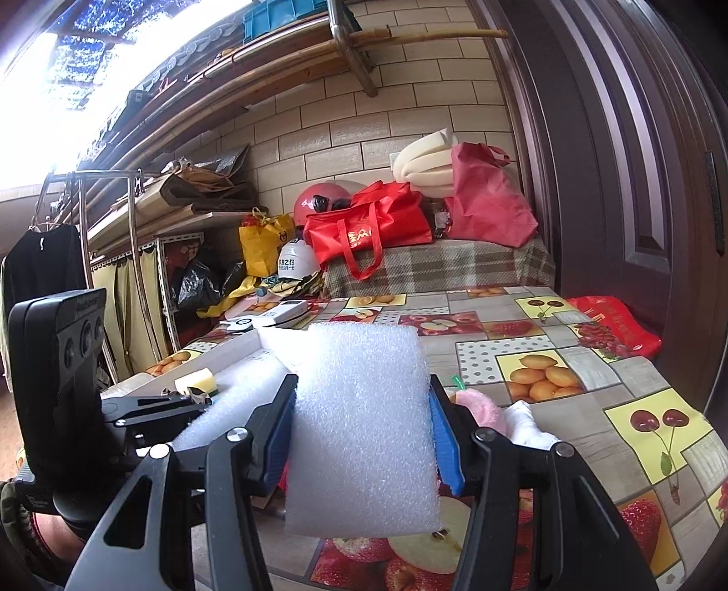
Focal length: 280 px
The surface at x=216, y=284 sits 109 cm from the camera.
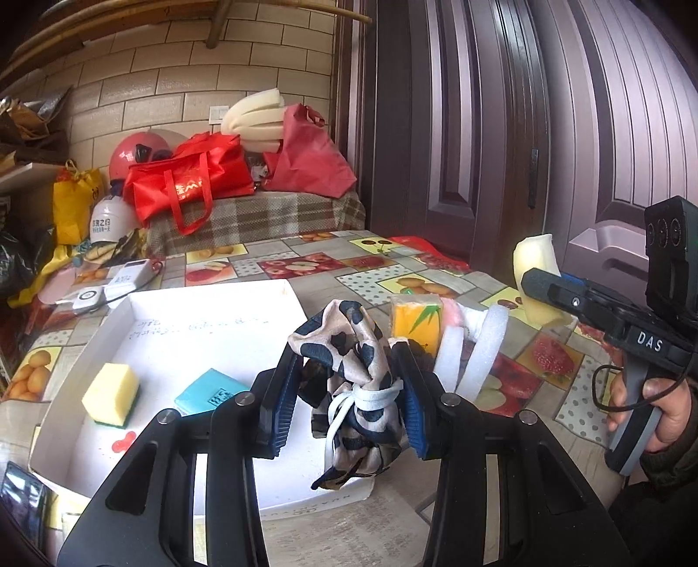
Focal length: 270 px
The surface at x=325, y=251 sits 65 cm from the camera.
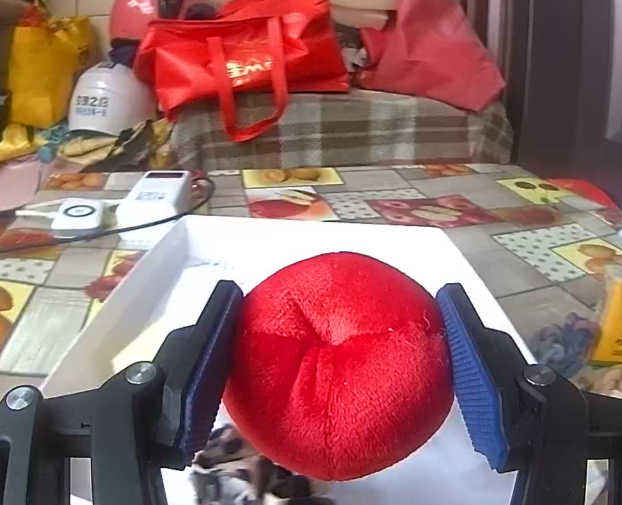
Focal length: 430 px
The surface at x=595, y=70 sits 80 cm from the camera.
